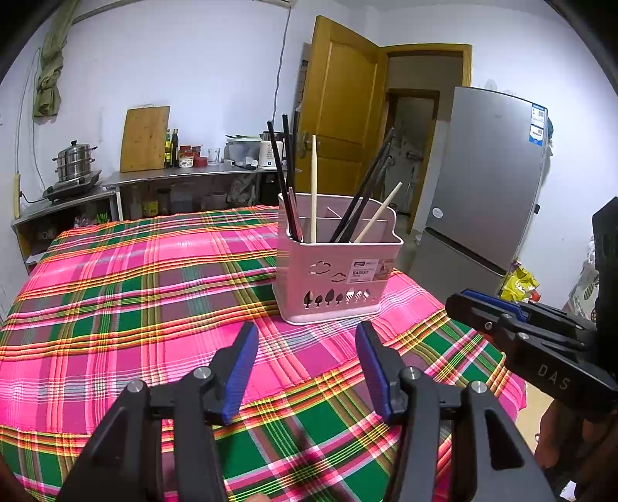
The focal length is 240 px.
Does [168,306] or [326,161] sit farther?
[326,161]

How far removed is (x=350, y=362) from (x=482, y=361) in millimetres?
201

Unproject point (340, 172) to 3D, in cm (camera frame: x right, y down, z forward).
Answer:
(27.2, -73.0, 174.9)

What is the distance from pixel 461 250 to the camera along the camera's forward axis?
3.066 ft

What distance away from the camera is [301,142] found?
143.4 centimetres

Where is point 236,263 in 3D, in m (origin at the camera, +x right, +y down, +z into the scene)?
(-0.115, -0.003, 0.386)

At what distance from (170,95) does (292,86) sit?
0.941 meters

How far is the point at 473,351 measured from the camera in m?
0.260

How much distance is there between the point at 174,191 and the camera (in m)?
1.332

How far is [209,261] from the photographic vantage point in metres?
0.379

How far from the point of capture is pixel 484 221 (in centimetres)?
80.7

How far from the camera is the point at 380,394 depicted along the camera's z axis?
0.238 feet

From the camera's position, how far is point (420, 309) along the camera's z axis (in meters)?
0.332

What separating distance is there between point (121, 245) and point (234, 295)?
1.000ft

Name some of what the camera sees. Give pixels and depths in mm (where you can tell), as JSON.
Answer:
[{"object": "cutting board", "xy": [144, 139], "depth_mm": 1092}, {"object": "plaid tablecloth", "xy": [135, 309], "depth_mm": 256}, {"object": "grey fridge", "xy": [486, 185], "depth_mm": 756}, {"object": "steamer pot", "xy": [75, 160]}, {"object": "pink utensil basket", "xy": [336, 278], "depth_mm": 274}, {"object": "yellow door", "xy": [336, 115], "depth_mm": 1467}]

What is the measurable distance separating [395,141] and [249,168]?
9.475 ft

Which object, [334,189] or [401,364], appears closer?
[401,364]

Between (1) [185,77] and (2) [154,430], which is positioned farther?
(1) [185,77]
